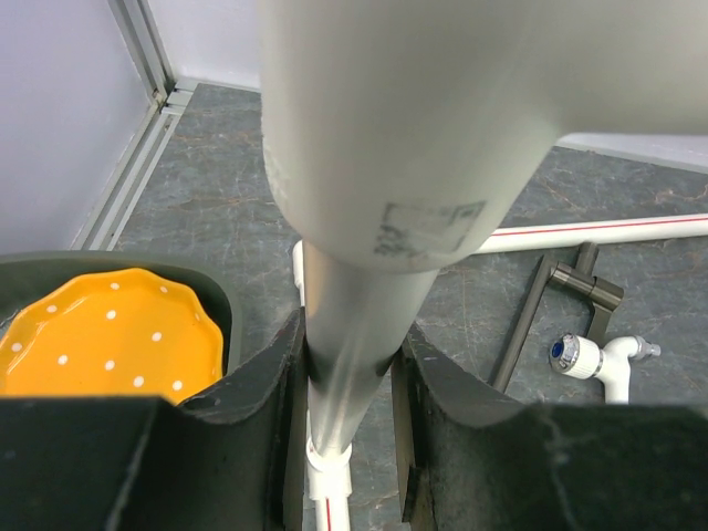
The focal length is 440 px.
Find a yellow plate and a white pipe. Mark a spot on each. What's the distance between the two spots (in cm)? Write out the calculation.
Yellow plate: pixel (128, 331), depth ≈ 36.5 cm
White pipe: pixel (617, 231), depth ≈ 46.9 cm
Offset in the image plane ≈ 48.6 cm
Depth offset = 46.9 - 36.5 = 10.4 cm
Total distance = √(offset in the image plane² + depth offset²) = √(48.6² + 10.4²) = 49.7 cm
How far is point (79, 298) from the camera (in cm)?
37.1
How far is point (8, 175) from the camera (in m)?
0.395
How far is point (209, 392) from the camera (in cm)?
8.2
